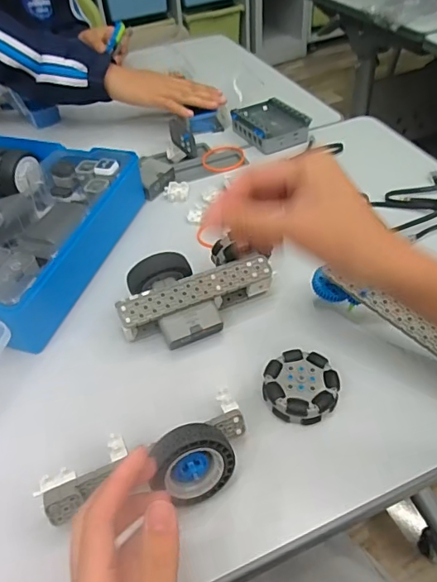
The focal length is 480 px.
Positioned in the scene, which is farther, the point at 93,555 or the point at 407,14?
the point at 407,14

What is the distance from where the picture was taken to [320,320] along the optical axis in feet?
1.552

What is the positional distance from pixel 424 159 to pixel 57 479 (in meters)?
0.588

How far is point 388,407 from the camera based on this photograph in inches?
16.28

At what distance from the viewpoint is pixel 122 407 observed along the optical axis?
42.2 centimetres

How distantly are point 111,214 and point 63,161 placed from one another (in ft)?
0.304

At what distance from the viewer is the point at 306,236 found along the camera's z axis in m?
0.301

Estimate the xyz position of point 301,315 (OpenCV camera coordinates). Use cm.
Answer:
(8.2, 2.4, 47.4)

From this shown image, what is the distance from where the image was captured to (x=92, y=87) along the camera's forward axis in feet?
2.271

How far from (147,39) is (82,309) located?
994mm

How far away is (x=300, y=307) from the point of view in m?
0.478

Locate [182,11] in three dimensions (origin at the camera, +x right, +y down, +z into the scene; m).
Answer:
(-0.155, -1.210, 2.079)

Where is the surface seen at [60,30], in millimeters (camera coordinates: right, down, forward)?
(-340, -564, 1043)

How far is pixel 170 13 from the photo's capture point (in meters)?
2.077

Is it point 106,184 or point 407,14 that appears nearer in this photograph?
point 106,184

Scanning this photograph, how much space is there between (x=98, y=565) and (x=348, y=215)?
23.5 cm

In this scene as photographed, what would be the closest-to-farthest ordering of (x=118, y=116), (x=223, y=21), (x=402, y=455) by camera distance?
(x=402, y=455) → (x=118, y=116) → (x=223, y=21)

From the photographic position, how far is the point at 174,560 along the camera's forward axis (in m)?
0.232

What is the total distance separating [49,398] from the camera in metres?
0.415

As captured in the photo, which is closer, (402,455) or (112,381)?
(402,455)

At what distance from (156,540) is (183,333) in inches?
8.68

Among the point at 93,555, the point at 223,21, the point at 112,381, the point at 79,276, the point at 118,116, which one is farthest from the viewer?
the point at 223,21

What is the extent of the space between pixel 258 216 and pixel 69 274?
0.832ft
